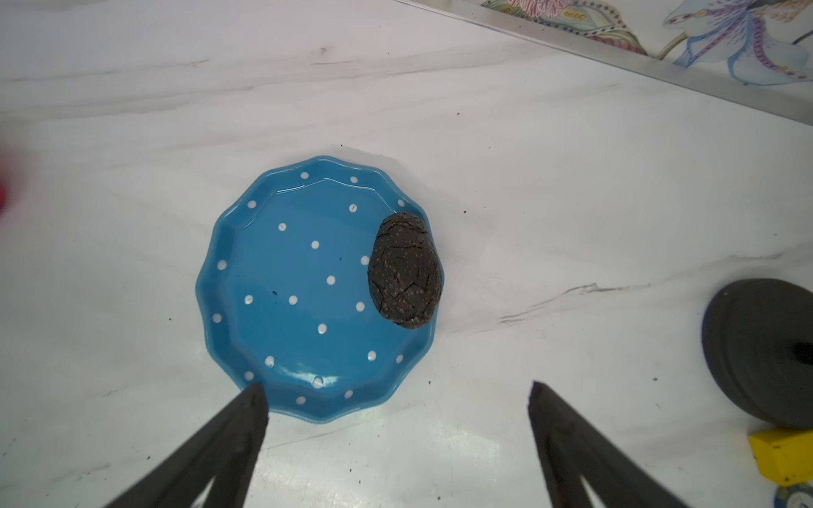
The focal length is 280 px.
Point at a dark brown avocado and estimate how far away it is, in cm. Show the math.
Position in the image: (405, 270)
Opposite edges: (393, 322), (421, 218)
Span in pixels = sqrt((421 - 393)**2 + (322 - 218)**2) = 108 px
True span ~ 7.2 cm
Distance = focal length * true span / span in pixels = 280 * 7.2 / 108 = 18.7 cm
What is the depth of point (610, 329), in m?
0.248
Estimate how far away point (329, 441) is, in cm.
23.0
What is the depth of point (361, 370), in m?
0.229
